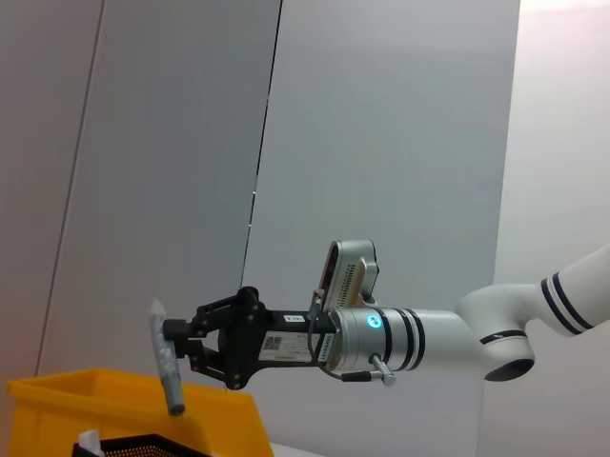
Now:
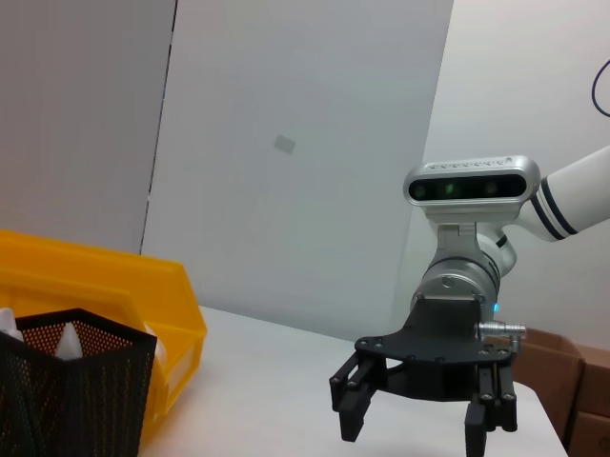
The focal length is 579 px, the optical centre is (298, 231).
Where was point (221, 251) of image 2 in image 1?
[299, 388]
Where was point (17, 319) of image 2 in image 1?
[102, 441]
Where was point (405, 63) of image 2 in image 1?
[465, 204]
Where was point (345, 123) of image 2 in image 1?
[412, 260]
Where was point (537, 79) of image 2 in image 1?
out of view
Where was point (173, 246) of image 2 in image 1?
[255, 383]
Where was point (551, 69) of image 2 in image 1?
out of view
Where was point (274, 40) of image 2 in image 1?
[342, 191]
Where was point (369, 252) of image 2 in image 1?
[446, 388]
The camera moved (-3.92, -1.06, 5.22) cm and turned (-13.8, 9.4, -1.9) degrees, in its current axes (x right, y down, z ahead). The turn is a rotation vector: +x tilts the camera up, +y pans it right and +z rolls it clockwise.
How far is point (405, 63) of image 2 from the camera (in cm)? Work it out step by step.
In image 1: (465, 204)
Lens distortion: small
With the camera's turn undone = (465, 204) rotated by (13.8, -9.4, 1.9) degrees = (373, 67)
Disparity in x = 373 - 405 = -32 px
Pixels from centre = 373 - 298 = 75 px
Depth = (focal length · move right - pixels from centre · move ahead) / disparity = (579 · (-3.92) - 75 · 5.22) / (-32) = (-2269.68 - 391.5) / (-32) = -2661.18 / (-32) = 83.2 cm
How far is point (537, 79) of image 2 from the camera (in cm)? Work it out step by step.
In image 1: out of view, so can't triangulate
Depth by eye ≈ 236.8 cm
